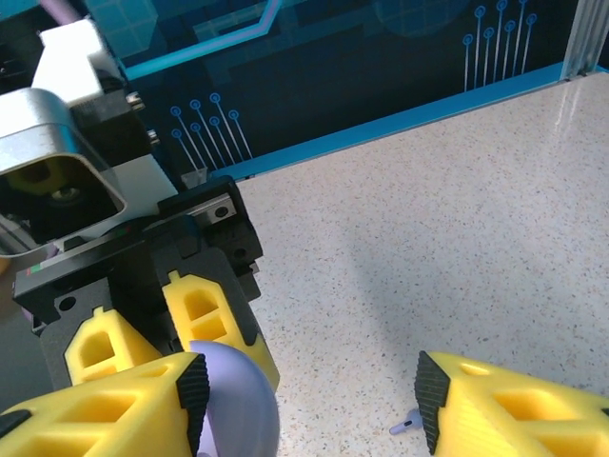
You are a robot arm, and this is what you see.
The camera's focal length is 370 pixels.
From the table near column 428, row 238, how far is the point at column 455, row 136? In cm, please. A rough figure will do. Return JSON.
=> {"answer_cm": 23}
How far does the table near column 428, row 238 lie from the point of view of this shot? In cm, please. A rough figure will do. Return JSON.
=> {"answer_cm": 49}
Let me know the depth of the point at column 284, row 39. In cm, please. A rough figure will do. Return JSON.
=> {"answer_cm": 60}
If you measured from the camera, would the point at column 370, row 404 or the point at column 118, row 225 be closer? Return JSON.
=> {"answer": "point at column 118, row 225"}
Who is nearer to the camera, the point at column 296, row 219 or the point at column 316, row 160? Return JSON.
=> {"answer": "point at column 296, row 219"}
